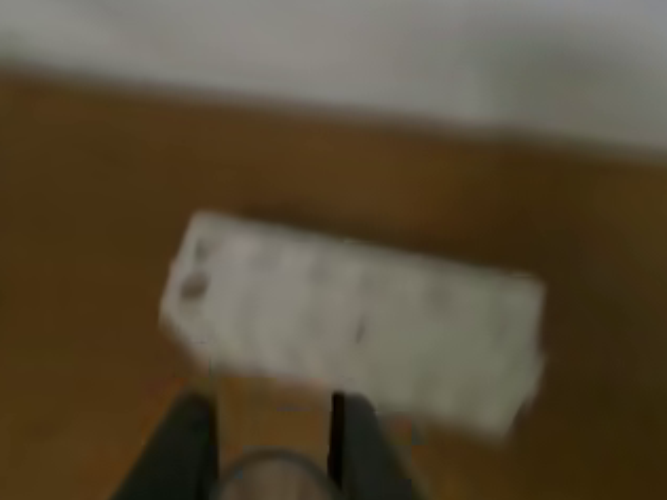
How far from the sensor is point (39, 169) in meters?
0.52

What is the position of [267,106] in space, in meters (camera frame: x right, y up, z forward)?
(-0.049, 0.105, 0.498)

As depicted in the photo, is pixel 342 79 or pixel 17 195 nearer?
pixel 342 79

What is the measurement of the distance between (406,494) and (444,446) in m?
0.34

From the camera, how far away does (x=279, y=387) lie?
1.386 feet

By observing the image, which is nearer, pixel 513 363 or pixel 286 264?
pixel 513 363

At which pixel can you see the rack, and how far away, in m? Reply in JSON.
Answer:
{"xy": [353, 321], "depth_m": 0.344}

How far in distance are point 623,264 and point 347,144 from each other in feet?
0.65

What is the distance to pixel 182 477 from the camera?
0.259 feet

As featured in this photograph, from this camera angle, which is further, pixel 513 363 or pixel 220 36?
pixel 220 36

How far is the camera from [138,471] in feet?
0.26

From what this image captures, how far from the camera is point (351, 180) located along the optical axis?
48.7 centimetres

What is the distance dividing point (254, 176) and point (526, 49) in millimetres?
203

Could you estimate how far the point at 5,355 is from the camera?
44.5 centimetres

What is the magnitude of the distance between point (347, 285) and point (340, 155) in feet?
0.56

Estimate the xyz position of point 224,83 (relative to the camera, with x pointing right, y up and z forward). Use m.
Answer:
(-0.078, 0.119, 0.486)

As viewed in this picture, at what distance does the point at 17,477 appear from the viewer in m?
0.41

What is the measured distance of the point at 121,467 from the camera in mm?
405
